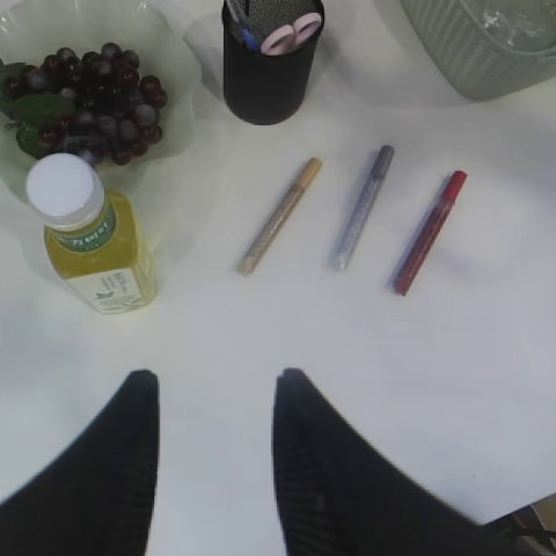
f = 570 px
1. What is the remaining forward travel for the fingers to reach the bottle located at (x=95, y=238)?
The bottle located at (x=95, y=238) lies ahead of the gripper tips, along the gripper axis, by 22.4 centimeters.
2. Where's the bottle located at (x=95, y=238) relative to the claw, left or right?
To center on the bottle located at (x=95, y=238), the arm must translate left.
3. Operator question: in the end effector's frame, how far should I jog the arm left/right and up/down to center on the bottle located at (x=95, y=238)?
To line the gripper up with the bottle located at (x=95, y=238) in its own frame, it should move 7.0 centimeters to the left and 3.9 centimeters down.
